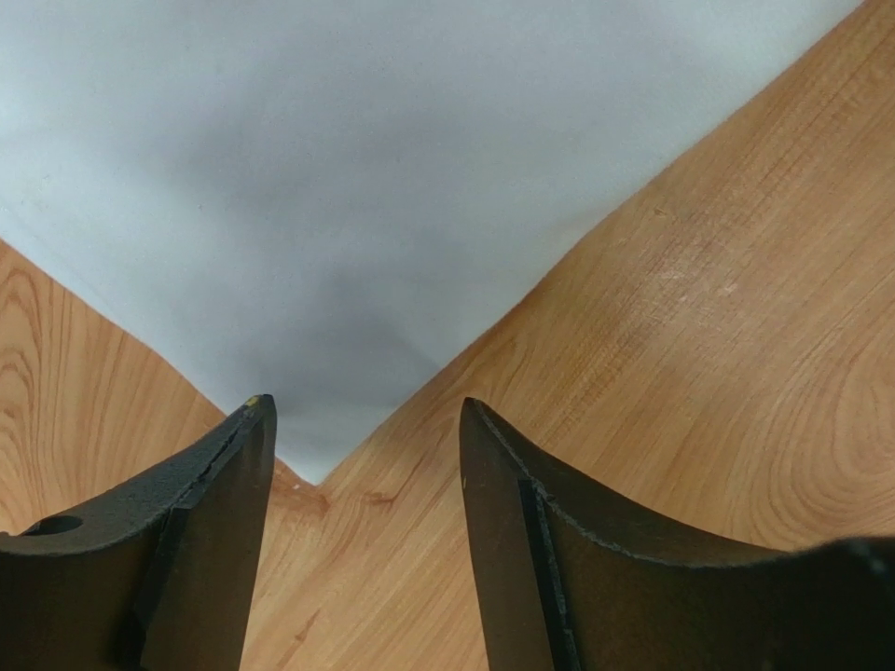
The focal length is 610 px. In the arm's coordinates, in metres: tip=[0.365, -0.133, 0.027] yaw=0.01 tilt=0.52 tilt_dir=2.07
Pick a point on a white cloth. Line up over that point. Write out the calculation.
White cloth: pixel (302, 175)
Spot straight below the gripper: (385, 386)
Error right in the image ≈ -0.021 m
Error up in the image ≈ 0.055 m
Image right, in the arm's axes = (cos(yaw), sin(yaw)) = (cos(0.01), sin(0.01)) = (1.000, 0.010)
Image up, in the arm's axes = (-sin(yaw), cos(yaw)) = (-0.010, 1.000)
Move = error right · image right + error up · image up = -0.021 · (1.000, 0.010) + 0.055 · (-0.010, 1.000) = (-0.022, 0.055) m
Goal = tip + move = (0.365, -0.133) + (-0.022, 0.055) = (0.343, -0.078) m
Distance to move = √((-0.022)² + 0.055²) = 0.059 m
Lined up already (within 0.02 m)? 0.059 ≥ 0.02, so no
